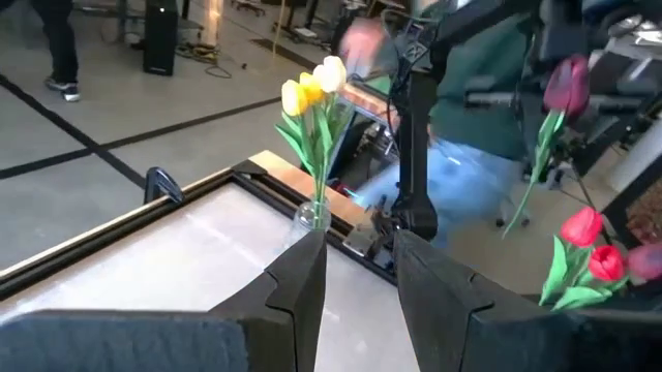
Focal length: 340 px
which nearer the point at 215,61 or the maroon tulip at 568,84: the maroon tulip at 568,84
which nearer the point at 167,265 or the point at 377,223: the point at 167,265
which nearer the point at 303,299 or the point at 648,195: the point at 303,299
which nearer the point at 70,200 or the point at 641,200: the point at 70,200
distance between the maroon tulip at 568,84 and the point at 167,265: 59 cm
